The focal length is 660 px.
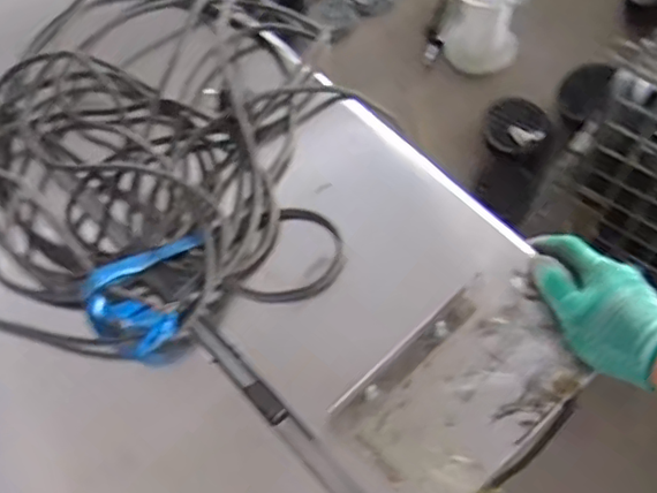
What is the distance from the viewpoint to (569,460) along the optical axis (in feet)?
3.840

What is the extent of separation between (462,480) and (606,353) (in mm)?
149

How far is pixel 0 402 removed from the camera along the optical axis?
552 mm

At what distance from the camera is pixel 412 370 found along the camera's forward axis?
0.537 metres

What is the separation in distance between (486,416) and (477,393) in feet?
0.065

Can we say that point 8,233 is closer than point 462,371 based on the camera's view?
No

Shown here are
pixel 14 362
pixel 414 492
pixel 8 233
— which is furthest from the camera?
pixel 8 233

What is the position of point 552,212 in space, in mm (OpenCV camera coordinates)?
(380, -54, 1130)

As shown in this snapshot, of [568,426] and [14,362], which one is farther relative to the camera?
[568,426]

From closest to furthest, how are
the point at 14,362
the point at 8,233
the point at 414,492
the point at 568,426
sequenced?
the point at 414,492 < the point at 14,362 < the point at 8,233 < the point at 568,426

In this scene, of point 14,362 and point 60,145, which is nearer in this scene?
point 14,362

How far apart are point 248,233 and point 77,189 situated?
0.191 m

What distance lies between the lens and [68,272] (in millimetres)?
611

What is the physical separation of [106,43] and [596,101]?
1.034 meters

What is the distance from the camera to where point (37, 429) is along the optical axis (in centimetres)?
54.0

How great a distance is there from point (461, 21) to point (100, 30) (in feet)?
3.281

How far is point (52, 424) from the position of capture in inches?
21.34

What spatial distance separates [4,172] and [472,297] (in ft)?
1.513

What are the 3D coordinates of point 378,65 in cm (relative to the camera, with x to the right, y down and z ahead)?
(11.6, -41.5, 158.1)

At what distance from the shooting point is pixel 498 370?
0.536m

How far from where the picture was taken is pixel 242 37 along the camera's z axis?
0.741 m

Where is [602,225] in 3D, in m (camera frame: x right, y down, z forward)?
(0.446, -0.031, 1.084)

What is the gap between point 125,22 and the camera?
748 millimetres
